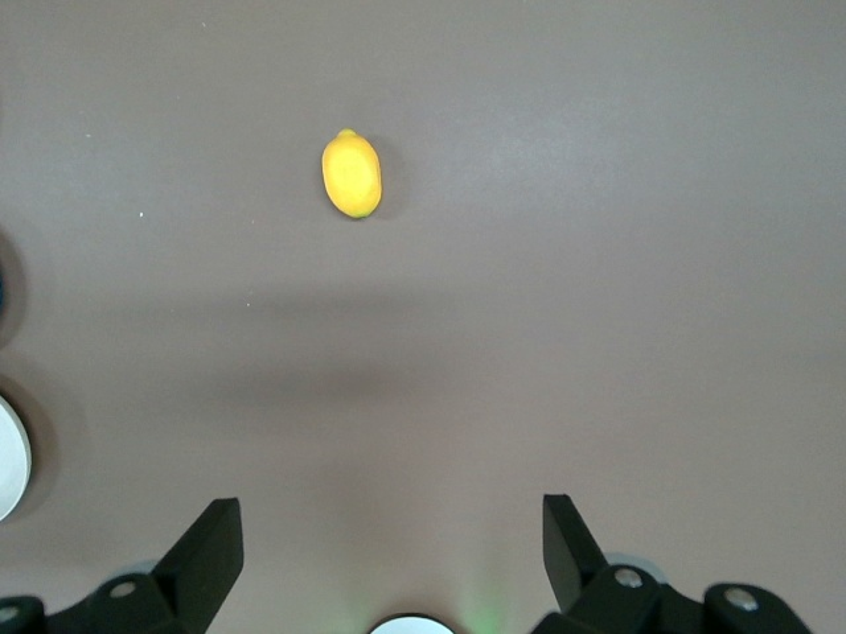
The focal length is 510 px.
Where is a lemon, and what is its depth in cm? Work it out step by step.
Position in the image: (350, 159)
Opposite edges: (348, 128), (355, 216)
Apparent span = sqrt((355 - 348)**2 + (216 - 128)**2) = 88 px
Actual span ~ 9.1 cm
Depth = focal length * actual span / apparent span = 510 * 9.1 / 88 = 52.7 cm
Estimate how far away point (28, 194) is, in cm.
59.5
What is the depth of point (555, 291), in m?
0.60
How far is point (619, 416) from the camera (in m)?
0.63
